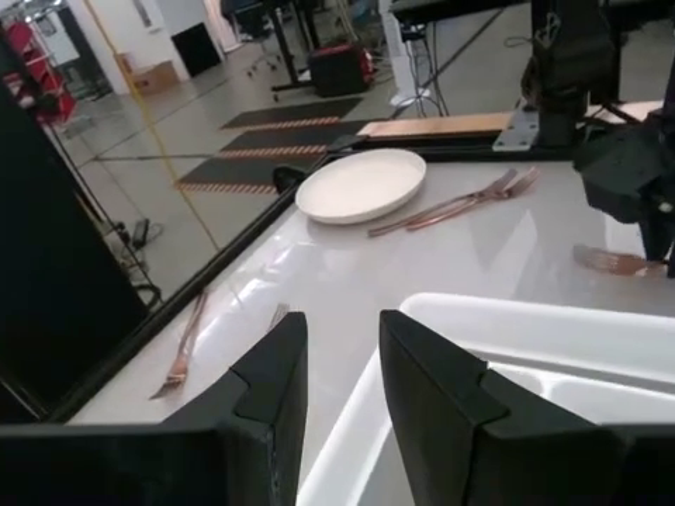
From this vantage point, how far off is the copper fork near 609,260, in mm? 462 millimetres
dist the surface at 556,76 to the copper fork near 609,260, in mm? 244 millimetres
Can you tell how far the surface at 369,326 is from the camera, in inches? 18.8 inches
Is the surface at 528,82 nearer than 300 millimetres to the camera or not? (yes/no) no
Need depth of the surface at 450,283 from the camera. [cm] 49.9 centimetres
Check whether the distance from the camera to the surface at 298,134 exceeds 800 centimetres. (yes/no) no
